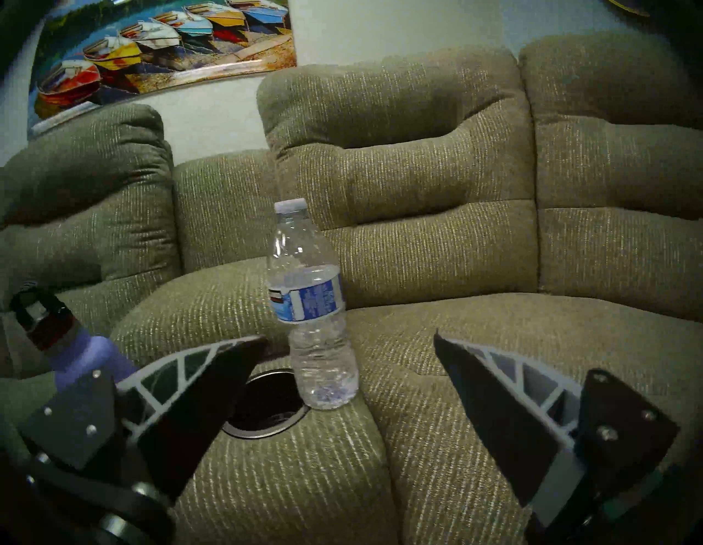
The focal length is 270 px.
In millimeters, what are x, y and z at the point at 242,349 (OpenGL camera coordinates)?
(-38, -29, -93)

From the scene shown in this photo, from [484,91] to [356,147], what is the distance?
0.347m

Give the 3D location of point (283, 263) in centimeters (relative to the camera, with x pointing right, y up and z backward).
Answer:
(-5.4, 0.3, -22.6)

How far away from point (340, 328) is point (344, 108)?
1.954 feet

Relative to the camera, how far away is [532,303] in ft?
1.688

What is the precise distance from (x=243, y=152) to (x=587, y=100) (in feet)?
3.008

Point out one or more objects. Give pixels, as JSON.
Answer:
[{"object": "water bottle", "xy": [312, 303]}]

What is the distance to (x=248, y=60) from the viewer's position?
90.2 centimetres

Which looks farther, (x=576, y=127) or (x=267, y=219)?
(x=267, y=219)

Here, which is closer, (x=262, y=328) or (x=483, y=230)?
(x=262, y=328)

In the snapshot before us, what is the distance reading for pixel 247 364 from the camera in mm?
95

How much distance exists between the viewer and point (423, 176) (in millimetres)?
614

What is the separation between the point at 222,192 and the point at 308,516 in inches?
29.39

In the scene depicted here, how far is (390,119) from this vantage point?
648mm

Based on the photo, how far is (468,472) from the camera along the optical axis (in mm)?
228

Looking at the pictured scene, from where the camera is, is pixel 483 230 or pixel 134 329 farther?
pixel 483 230

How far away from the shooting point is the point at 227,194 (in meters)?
0.724

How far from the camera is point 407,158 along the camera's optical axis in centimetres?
62.5
